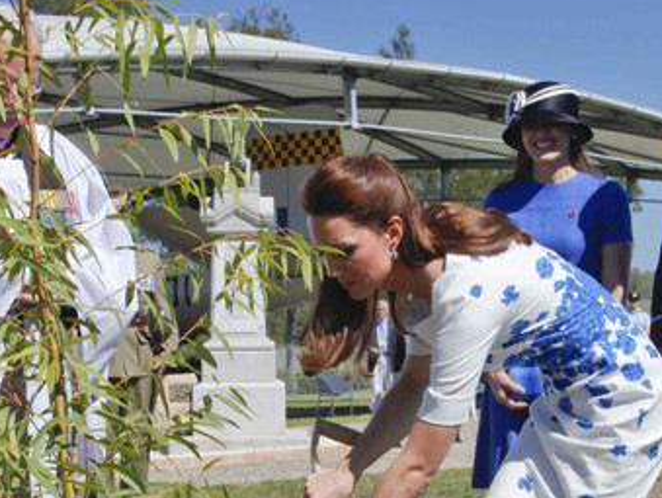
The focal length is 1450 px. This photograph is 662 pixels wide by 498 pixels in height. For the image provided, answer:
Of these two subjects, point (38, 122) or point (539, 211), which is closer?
point (38, 122)

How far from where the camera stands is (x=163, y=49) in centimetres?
272

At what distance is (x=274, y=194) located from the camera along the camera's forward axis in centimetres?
2634

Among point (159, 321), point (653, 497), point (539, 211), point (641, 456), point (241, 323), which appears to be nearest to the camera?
point (159, 321)

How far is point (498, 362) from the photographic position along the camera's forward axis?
3.39 m

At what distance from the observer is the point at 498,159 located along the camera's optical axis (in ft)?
104

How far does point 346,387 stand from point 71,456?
14.4m

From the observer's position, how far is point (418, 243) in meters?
3.21

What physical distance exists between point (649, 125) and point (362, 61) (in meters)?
7.63

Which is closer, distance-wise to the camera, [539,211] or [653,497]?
[539,211]

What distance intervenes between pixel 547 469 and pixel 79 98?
135cm

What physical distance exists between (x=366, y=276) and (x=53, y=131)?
741mm

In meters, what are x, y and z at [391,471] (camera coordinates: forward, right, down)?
(3.21, 0.13, 0.50)

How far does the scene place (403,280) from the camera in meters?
3.28

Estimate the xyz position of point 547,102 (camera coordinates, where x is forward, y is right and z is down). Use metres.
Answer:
(4.94, 0.74, -0.50)

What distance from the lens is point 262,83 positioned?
24.0 m

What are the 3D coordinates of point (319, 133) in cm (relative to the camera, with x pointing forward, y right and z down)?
(2383, -18, -186)

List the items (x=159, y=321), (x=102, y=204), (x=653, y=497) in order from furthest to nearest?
(x=653, y=497)
(x=102, y=204)
(x=159, y=321)

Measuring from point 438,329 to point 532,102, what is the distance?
193 centimetres

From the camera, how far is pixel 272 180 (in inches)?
1038

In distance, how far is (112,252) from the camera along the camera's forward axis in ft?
13.4

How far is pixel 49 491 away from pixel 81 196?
1437mm

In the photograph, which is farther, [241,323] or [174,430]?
[241,323]
